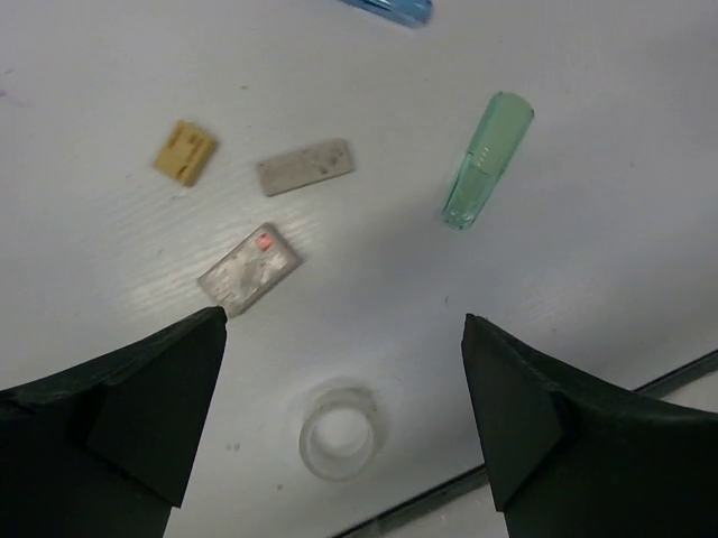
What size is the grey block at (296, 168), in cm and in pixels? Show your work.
True size ≈ 5.5 cm
Edge pixels: (259, 180), (350, 152)
Size in pixels = √((350 - 259)² + (180 - 152)²) = 95 px
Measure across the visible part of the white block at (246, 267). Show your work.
True size ≈ 3.1 cm
Edge pixels: (231, 250), (266, 290)
Size in pixels = √((266 - 231)² + (290 - 250)²) = 53 px
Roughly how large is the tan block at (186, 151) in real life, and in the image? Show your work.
True size ≈ 3.3 cm
Edge pixels: (170, 177), (201, 128)
Size in pixels = √((201 - 170)² + (177 - 128)²) = 58 px
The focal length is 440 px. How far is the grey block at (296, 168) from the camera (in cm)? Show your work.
Depth = focal length × true size / size in pixels = 440 × 5.5 / 95 = 25.5 cm
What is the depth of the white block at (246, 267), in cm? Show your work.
Depth = focal length × true size / size in pixels = 440 × 3.1 / 53 = 25.7 cm
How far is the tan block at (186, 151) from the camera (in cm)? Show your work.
Depth = focal length × true size / size in pixels = 440 × 3.3 / 58 = 25.0 cm
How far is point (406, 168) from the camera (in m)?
0.269
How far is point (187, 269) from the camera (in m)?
0.268
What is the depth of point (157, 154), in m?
0.261
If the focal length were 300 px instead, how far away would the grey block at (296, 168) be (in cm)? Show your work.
Depth = focal length × true size / size in pixels = 300 × 5.5 / 95 = 17.4 cm
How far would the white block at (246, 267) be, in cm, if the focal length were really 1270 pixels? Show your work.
Depth = focal length × true size / size in pixels = 1270 × 3.1 / 53 = 74.3 cm
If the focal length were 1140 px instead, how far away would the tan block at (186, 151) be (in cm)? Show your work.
Depth = focal length × true size / size in pixels = 1140 × 3.3 / 58 = 64.9 cm
